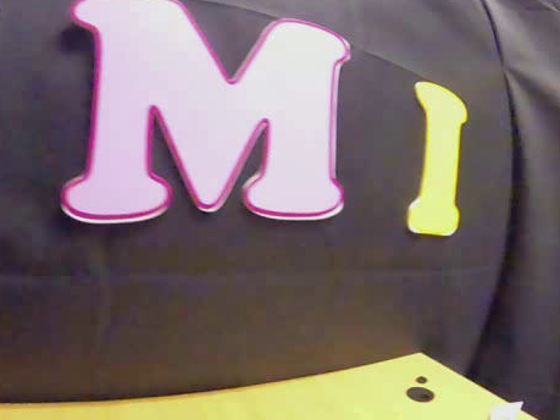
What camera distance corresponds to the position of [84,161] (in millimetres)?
376

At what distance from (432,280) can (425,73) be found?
419 mm

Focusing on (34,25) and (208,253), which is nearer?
(34,25)

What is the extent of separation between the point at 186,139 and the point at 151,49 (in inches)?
4.91

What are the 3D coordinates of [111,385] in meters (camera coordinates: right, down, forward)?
(-0.228, 0.275, 0.463)

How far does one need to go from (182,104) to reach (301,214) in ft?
0.71

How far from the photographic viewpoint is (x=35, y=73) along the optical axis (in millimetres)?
333

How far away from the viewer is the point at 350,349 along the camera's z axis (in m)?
0.65

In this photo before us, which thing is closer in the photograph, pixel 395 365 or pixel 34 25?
pixel 34 25

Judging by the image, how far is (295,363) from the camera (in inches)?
23.51

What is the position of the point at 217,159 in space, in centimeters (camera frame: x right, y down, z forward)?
(-6.8, -6.6, 44.6)

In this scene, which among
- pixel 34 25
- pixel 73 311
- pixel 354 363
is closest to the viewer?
pixel 34 25

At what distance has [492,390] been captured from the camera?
0.82m

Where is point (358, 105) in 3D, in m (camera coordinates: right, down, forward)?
(0.118, -0.172, 0.547)

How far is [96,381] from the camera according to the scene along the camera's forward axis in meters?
0.45

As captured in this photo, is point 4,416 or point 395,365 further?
point 395,365

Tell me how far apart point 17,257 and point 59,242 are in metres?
0.05

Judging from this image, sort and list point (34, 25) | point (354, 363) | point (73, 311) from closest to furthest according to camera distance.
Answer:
point (34, 25) → point (73, 311) → point (354, 363)

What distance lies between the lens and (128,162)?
1.303 feet

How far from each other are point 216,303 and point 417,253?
37.1cm

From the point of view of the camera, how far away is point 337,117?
1.728 feet

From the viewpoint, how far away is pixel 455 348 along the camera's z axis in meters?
0.81

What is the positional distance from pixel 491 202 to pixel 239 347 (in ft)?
2.06
